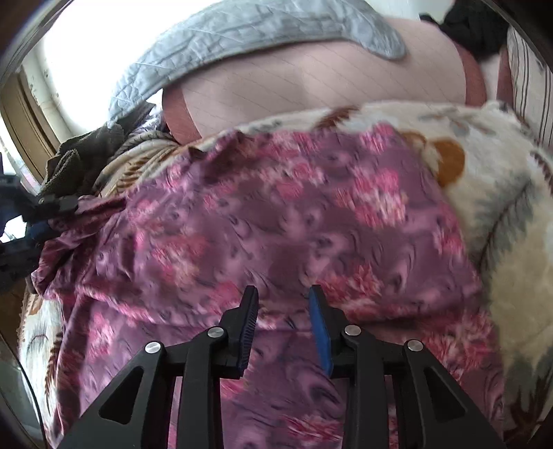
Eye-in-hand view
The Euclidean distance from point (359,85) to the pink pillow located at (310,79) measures ninety-two millimetres.
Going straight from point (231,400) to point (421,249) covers one hundred fifty millimetres.
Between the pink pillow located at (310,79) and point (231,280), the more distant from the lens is the pink pillow located at (310,79).
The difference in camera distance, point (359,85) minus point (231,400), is two hundred nine millimetres.
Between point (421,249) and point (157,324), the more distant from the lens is point (157,324).
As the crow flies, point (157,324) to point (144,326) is sixteen millimetres.
